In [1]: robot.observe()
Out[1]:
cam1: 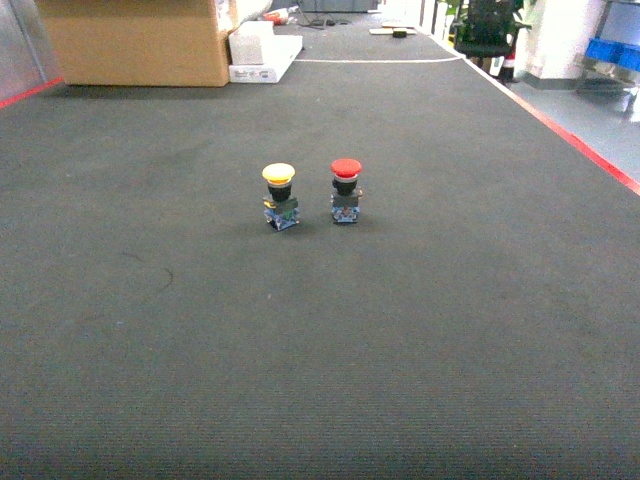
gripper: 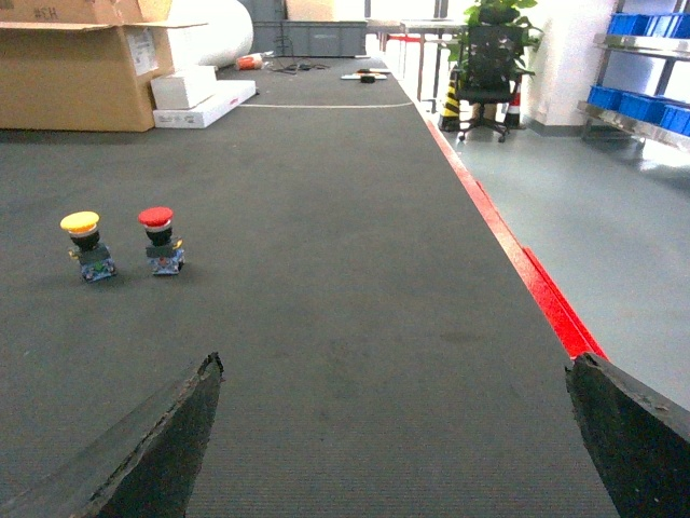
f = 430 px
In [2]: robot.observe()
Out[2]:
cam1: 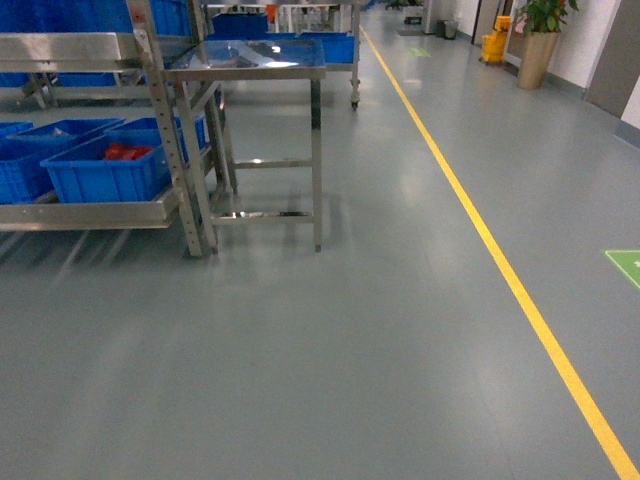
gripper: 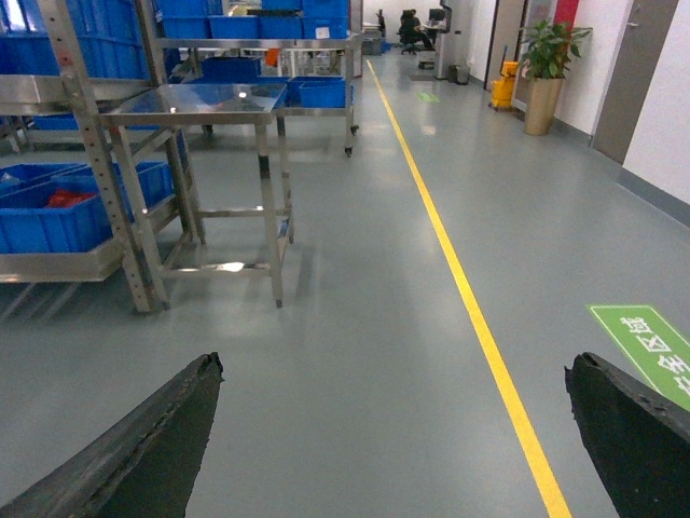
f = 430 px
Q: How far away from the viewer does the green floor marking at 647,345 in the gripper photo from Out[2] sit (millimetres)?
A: 1602 mm.
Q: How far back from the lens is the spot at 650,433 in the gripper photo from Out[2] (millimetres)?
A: 77 mm.
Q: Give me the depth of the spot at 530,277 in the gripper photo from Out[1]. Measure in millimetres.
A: 541 mm.
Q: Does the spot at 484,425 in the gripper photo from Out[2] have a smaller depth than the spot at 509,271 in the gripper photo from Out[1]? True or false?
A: False.
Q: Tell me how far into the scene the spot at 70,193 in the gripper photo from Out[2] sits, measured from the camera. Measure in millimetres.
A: 1775 mm.
